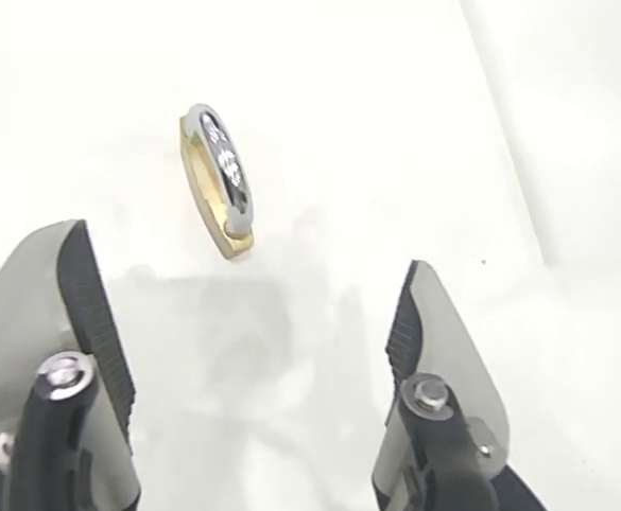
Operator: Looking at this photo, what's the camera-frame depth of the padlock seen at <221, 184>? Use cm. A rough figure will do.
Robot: The padlock seen at <221, 184> sits about 14 cm away.
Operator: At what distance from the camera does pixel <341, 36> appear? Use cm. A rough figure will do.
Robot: 20 cm from the camera.
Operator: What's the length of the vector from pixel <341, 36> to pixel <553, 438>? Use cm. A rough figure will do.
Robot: Estimated: 18 cm.
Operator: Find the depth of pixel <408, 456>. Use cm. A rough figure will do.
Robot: Roughly 9 cm from the viewpoint.
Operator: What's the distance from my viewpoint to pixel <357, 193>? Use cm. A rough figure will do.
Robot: I'd say 20 cm.
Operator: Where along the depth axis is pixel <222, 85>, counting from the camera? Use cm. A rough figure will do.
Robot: That's 19 cm.
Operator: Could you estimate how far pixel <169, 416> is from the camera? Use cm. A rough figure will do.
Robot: I'd estimate 18 cm.
